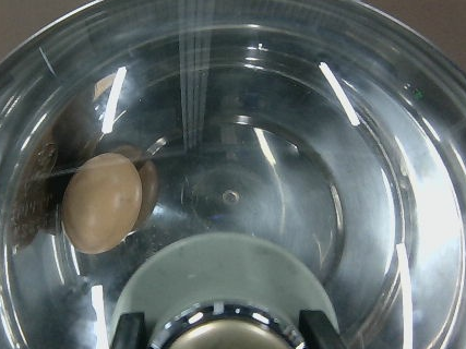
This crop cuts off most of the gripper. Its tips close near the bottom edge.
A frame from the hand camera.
Q: To aim at the egg located at [102, 201], where should the TCP go, across and up or down in centimetres? Digits only. Use signs: + is right and up.
A: -5.6, 2.2
Q: if the hand moves 8 cm straight ahead, does it still fall short of the egg located at [102, 201]
A: yes
